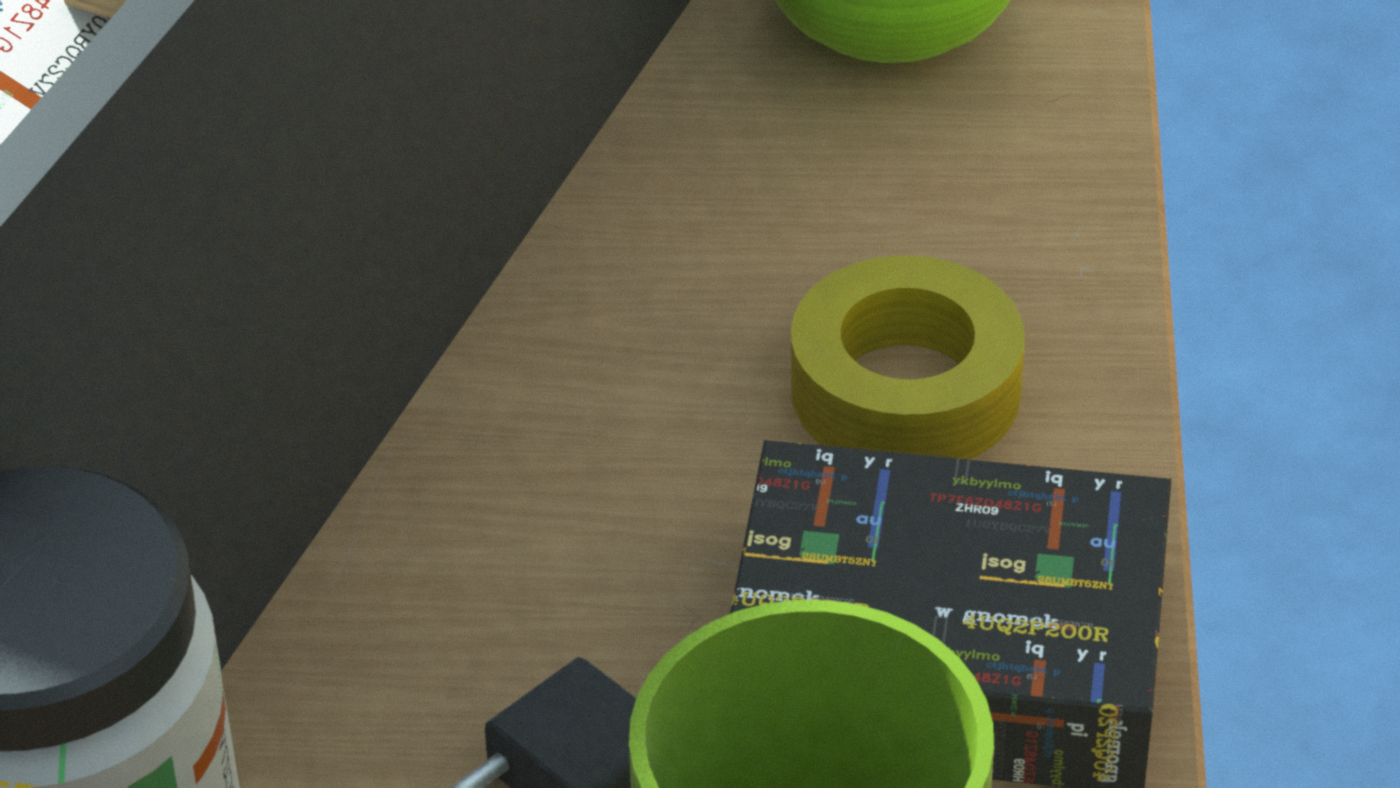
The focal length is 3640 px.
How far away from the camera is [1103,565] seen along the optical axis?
2.610ft

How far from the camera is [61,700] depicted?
63.5 cm

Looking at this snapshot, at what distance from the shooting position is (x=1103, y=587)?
0.791 metres

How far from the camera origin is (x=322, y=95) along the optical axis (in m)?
0.783

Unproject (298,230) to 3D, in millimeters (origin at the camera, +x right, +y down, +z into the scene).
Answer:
(-87, -35, 790)

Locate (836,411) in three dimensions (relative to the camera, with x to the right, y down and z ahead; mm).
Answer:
(32, 4, 852)

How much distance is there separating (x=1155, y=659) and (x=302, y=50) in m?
0.222

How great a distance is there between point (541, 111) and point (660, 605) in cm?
14.6

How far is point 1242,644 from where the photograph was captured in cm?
195.8

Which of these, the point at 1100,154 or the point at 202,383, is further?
the point at 1100,154

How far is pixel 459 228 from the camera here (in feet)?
2.877

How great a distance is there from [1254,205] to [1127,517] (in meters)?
1.438

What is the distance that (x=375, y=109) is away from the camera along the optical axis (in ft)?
2.661

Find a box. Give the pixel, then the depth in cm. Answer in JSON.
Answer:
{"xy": [986, 586], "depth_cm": 79.2}

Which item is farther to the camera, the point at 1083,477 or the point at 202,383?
the point at 1083,477

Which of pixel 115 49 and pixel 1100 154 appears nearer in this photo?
pixel 115 49

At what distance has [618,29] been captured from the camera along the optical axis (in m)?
0.942

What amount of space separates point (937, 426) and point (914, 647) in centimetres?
14.9
